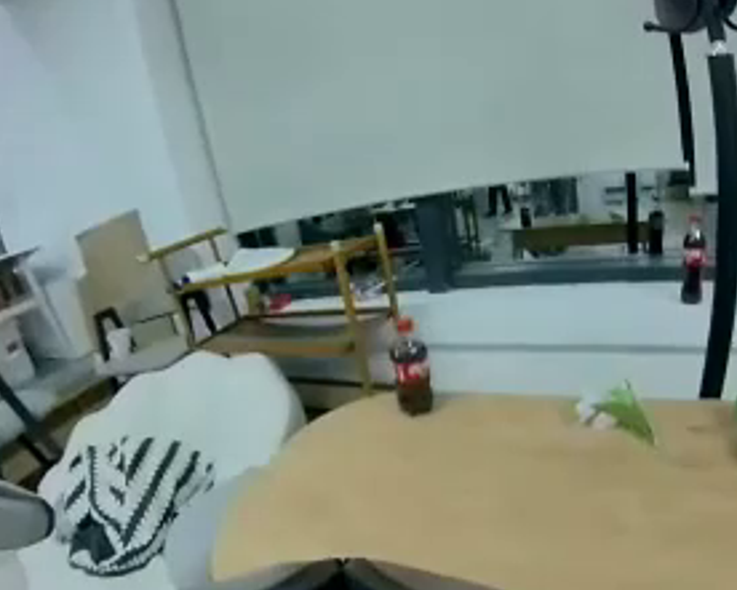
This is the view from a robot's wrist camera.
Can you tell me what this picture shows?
It shows an indoor room with a light wooden table, a white padded chair with a black-and-white patterned cloth on it, a wooden cart, and a large pale screen or blind above a window.
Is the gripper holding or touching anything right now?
No, the gripper doesn't appear to be holding or touching anything.
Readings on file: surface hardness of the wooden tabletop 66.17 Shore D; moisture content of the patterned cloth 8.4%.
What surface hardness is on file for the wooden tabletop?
66.17 Shore D
What distance is the spot at (263, 364) from the camera at?
41.1 inches
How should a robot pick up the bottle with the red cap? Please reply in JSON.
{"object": "bottle with red cap", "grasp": "close around the middle of the body from the side", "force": "gentle but firm, so the plastic isn't crushed", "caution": "keep it upright and move smoothly, as there is dark liquid inside"}
